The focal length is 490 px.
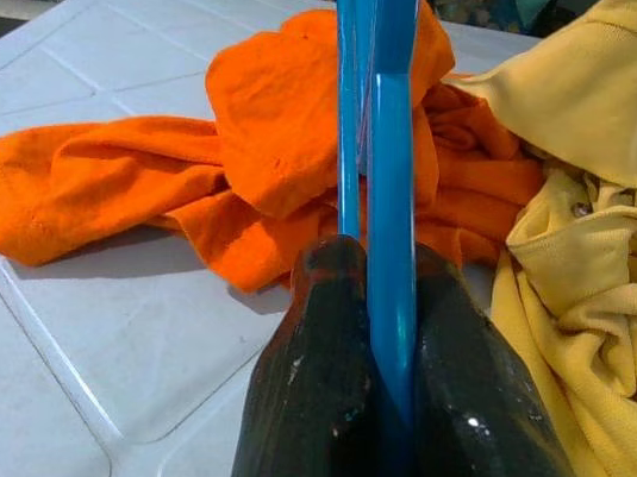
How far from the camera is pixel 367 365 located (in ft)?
0.200

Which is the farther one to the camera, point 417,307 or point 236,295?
point 236,295

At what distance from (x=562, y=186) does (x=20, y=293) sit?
0.801 ft

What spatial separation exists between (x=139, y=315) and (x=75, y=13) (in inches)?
16.30

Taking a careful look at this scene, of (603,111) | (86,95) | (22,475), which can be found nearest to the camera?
(22,475)

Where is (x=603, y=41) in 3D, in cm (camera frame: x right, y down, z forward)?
(14.3, -9.9, 23.3)

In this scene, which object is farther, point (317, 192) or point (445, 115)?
point (445, 115)

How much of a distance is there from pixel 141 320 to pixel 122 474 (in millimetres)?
55

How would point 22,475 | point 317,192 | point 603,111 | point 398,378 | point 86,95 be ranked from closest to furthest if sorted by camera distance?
point 398,378, point 22,475, point 317,192, point 603,111, point 86,95

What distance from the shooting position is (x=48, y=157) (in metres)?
0.207

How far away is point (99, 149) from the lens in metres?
0.209

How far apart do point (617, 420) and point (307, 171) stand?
127 millimetres

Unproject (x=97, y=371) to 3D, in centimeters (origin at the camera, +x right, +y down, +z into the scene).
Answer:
(-7.0, 4.2, 15.7)

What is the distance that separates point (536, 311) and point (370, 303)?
14.3cm

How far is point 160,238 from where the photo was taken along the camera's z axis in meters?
0.210

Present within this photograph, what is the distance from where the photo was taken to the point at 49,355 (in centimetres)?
15.9

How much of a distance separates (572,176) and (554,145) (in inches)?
0.80

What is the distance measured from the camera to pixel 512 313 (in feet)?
0.621

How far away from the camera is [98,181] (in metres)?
0.199

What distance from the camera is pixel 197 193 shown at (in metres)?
0.200

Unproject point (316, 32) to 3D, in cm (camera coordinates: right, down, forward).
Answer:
(-0.1, -8.7, 20.2)

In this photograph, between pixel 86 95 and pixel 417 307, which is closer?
pixel 417 307

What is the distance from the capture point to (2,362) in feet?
0.505
